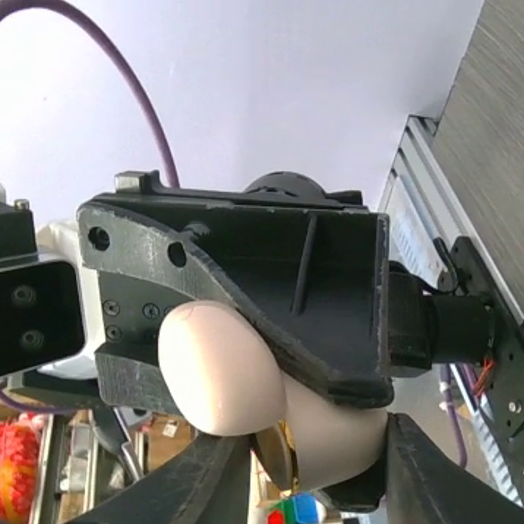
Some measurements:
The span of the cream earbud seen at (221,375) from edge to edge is 2.4 cm.
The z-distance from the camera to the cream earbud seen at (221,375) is 11.6 cm.
